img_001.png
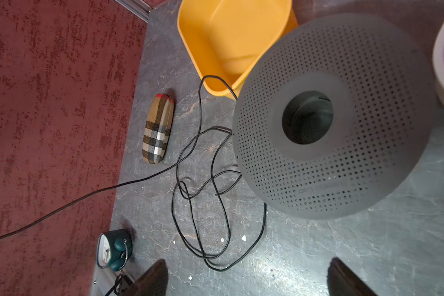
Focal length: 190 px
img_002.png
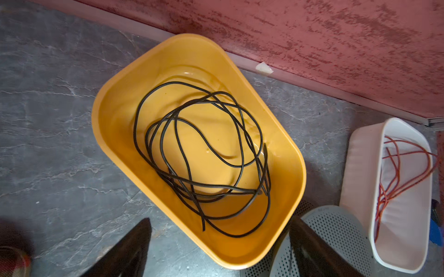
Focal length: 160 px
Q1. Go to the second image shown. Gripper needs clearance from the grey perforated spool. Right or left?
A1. Left

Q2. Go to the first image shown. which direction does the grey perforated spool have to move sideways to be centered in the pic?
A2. Left

